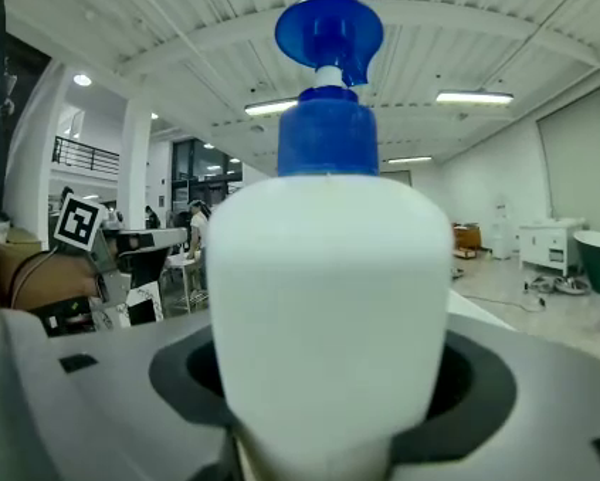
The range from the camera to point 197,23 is 46.4 inches.
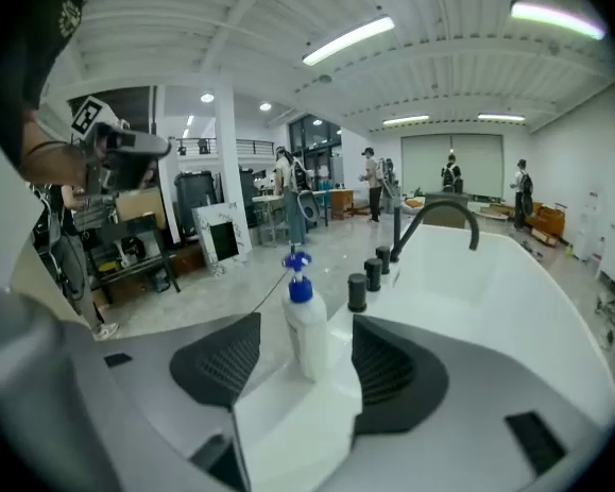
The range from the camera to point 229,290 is 57.1 inches.
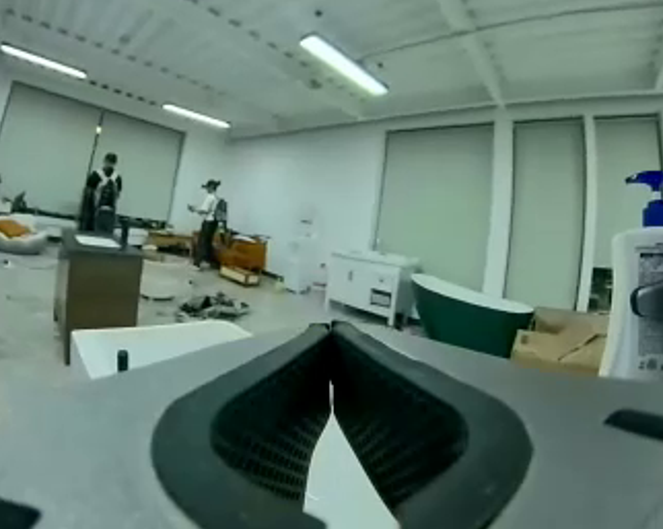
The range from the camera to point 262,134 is 206.5 inches.
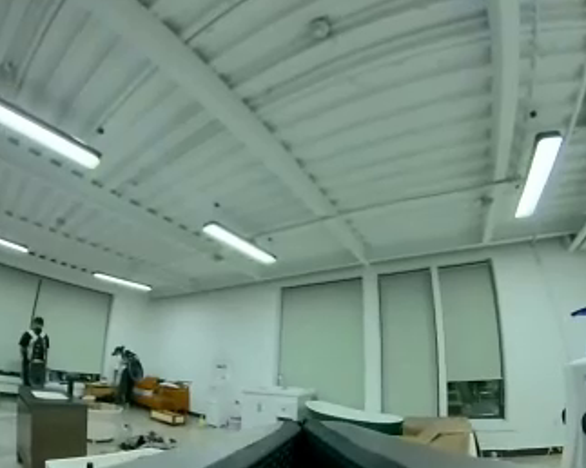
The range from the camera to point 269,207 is 123.8 inches.
